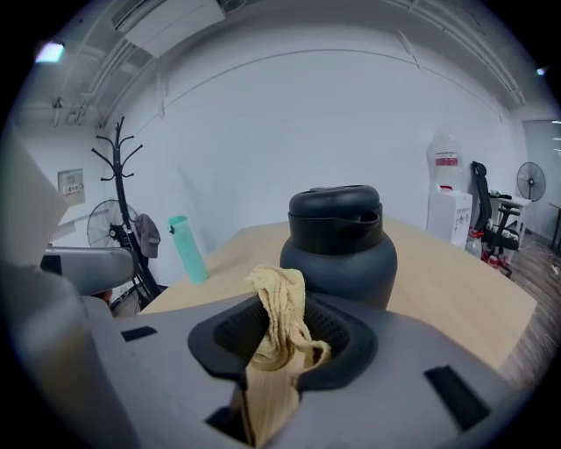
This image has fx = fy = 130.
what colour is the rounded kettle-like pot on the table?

black or very dark grey

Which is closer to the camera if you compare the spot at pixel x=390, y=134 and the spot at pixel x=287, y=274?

The spot at pixel x=287, y=274.

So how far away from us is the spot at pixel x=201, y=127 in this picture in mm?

Approximately 945 millimetres.

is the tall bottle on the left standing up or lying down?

standing up

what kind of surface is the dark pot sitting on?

a light wood-coloured table

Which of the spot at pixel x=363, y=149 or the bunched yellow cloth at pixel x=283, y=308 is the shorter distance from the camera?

The bunched yellow cloth at pixel x=283, y=308.

